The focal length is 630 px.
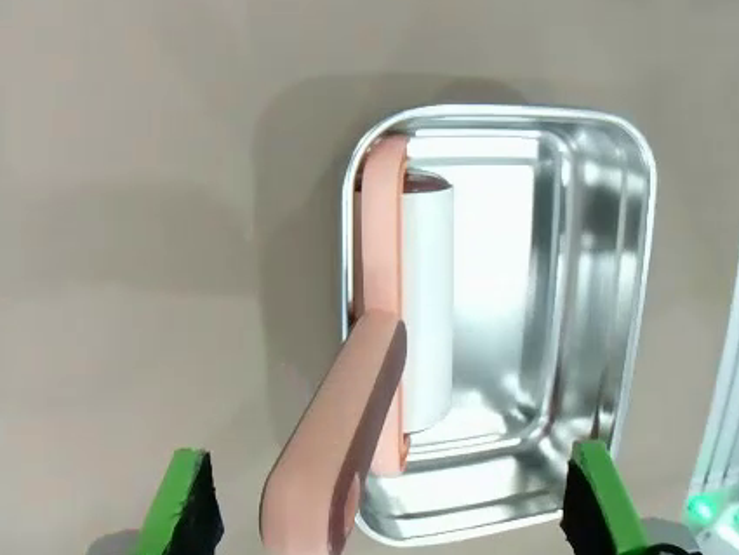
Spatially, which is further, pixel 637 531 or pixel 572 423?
pixel 572 423

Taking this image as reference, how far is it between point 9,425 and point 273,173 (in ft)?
0.572

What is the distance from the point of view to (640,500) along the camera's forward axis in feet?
1.198

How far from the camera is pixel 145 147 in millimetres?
245

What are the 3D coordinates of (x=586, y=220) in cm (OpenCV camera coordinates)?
(10.1, -2.7, 28.1)

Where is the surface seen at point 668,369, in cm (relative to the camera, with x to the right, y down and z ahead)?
(17.5, 5.4, 33.9)

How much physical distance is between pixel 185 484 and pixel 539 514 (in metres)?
0.202

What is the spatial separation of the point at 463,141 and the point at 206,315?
0.136m

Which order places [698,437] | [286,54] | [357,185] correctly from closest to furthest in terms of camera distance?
[357,185]
[286,54]
[698,437]

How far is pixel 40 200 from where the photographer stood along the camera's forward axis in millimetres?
240

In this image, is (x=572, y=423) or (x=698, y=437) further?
(x=698, y=437)

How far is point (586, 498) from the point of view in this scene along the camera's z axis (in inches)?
4.63

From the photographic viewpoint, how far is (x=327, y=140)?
261 millimetres

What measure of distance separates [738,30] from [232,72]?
10.49 inches

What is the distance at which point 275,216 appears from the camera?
0.870 ft

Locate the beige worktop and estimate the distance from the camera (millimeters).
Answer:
[87,119], 236 millimeters

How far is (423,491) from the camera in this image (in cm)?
28.9

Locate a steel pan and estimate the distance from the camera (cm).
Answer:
(590,294), 28.4 cm

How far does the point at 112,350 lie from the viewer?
0.870 feet

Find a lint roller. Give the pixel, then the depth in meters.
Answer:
[426, 294], 0.237 meters
